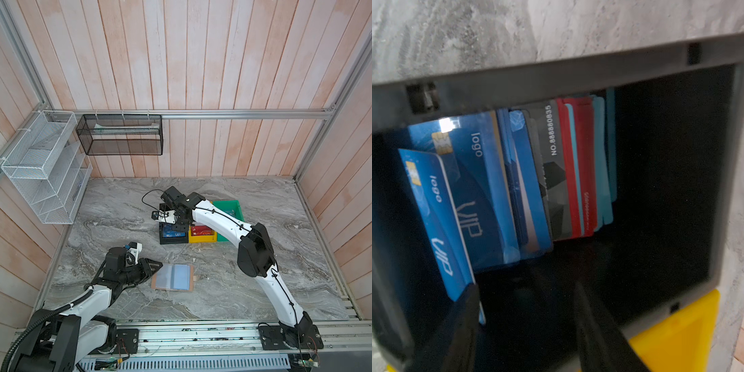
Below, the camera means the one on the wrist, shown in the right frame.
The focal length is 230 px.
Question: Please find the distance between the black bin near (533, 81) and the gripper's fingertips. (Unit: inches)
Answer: 3 in

